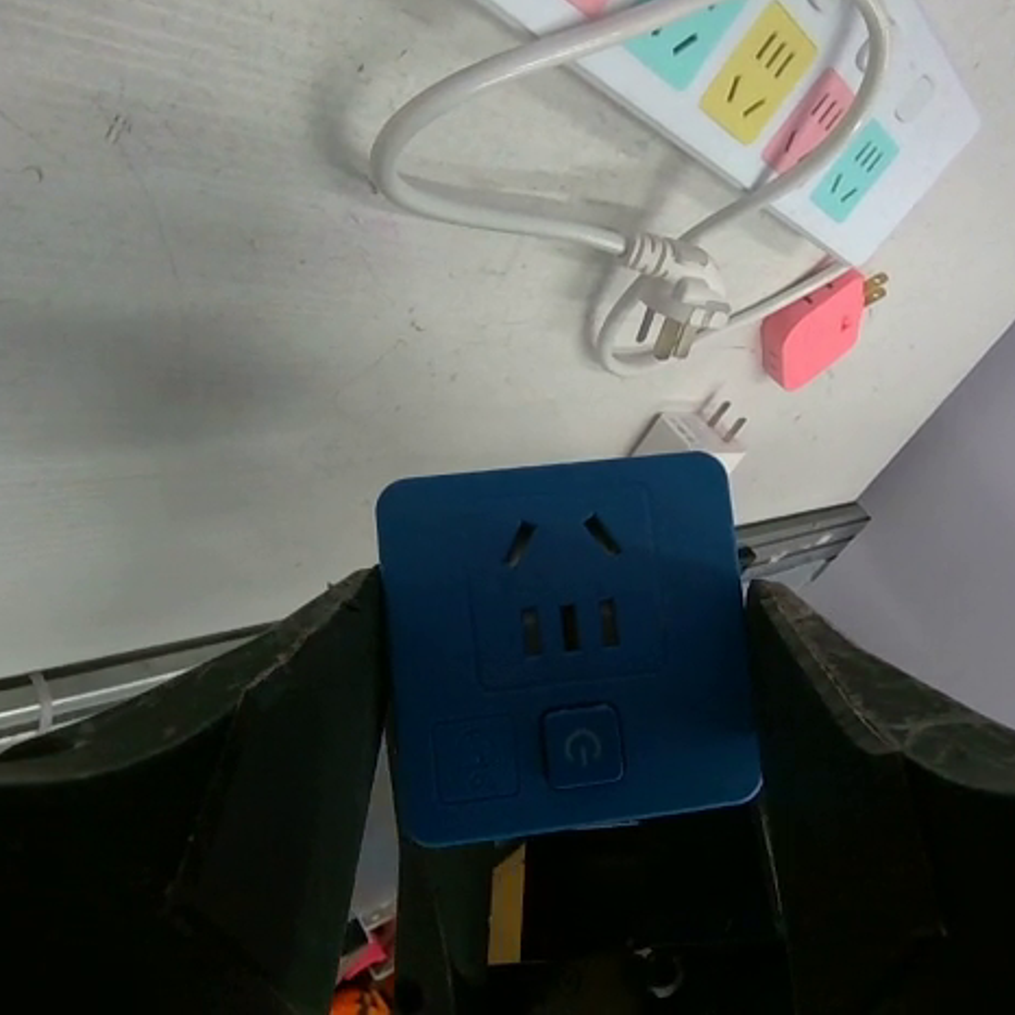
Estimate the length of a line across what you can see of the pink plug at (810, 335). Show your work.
Actual size ≈ 7.8 cm
Endpoints: (763, 365), (883, 290)
Size in pixels = √((883 - 763)² + (365 - 290)²) = 142 px
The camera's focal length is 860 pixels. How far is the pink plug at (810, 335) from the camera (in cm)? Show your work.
Depth = focal length × actual size / size in pixels = 860 × 7.8 / 142 = 47.2 cm
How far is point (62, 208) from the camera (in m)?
0.19
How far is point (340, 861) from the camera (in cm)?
11.5
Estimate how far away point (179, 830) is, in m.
0.07
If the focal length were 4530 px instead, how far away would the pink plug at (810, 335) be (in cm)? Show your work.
Depth = focal length × actual size / size in pixels = 4530 × 7.8 / 142 = 248.8 cm
